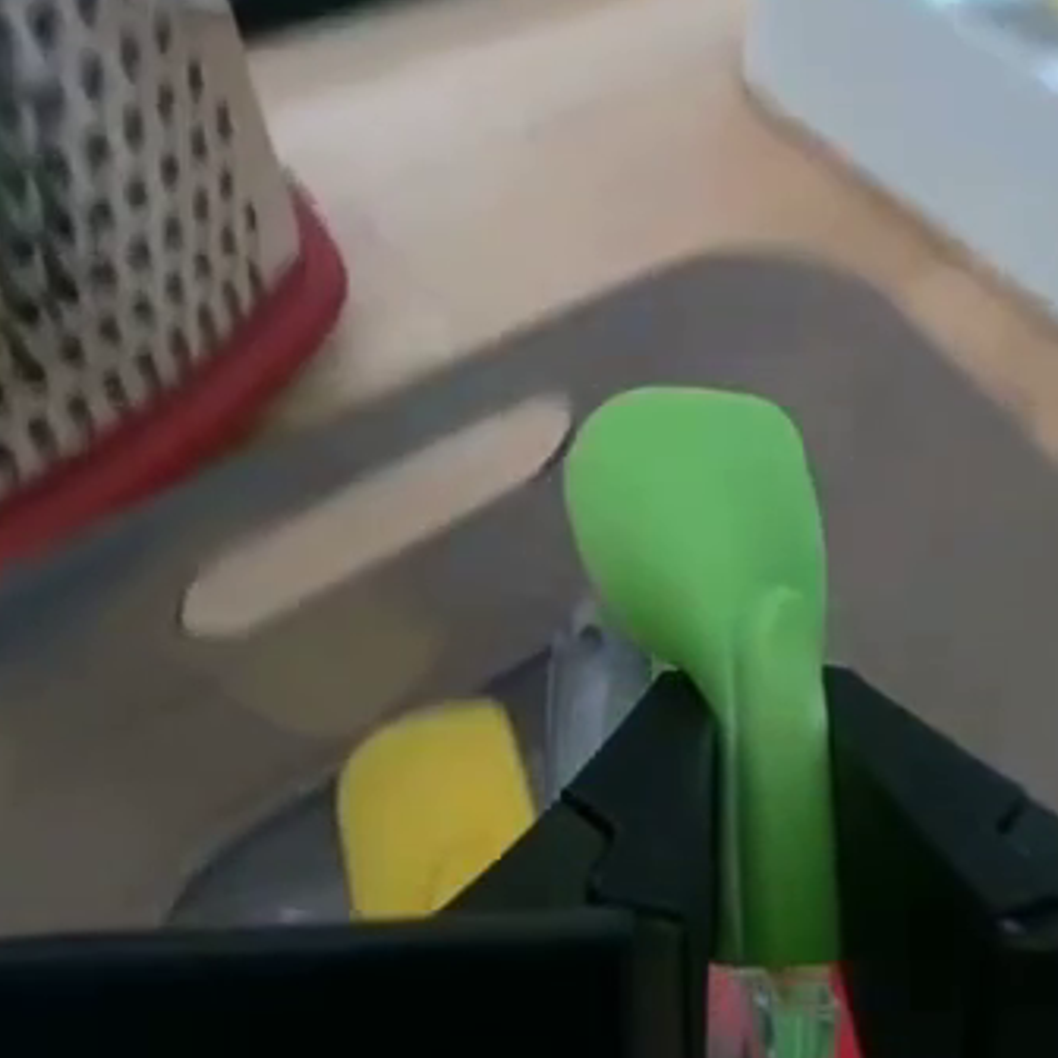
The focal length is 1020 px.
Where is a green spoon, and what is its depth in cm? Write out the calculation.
Position in the image: (691, 483)
Edges: (663, 390), (807, 964)
Size in pixels = √((807 − 663)² + (964 − 390)²) = 592 px
Physical size ≈ 5.6 cm
Distance = focal length × physical size / size in pixels = 1020 × 5.6 / 592 = 9.6 cm
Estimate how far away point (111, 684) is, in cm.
17.4
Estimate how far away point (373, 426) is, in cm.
20.9
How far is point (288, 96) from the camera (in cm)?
26.2
